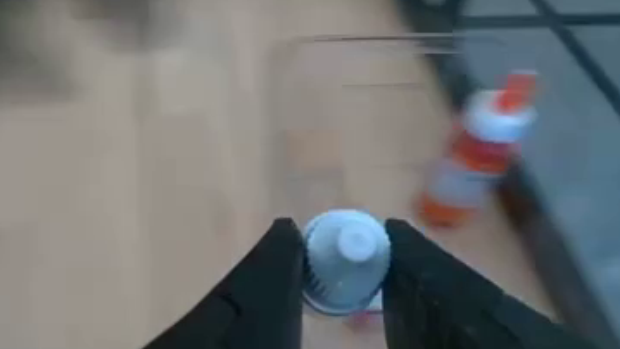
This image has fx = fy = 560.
> Check whether the distance from the camera to the tiny white-capped food coloring bottle seen at (342,263) exceeds 130 mm. Write 1 for yes and 0 for no.
0
> The spot at (270,270) is less than 30 mm from camera, true? Write 1 for yes and 0 for no.
0
> closer to camera: the spot at (543,332) or the spot at (204,253)?
the spot at (543,332)
> Who is nearer to the camera, the spot at (418,213) or the spot at (556,87)?
the spot at (418,213)
> Measure the straight-line distance from the spot at (418,213) to the tiny white-capped food coloring bottle seen at (342,263).
274 mm
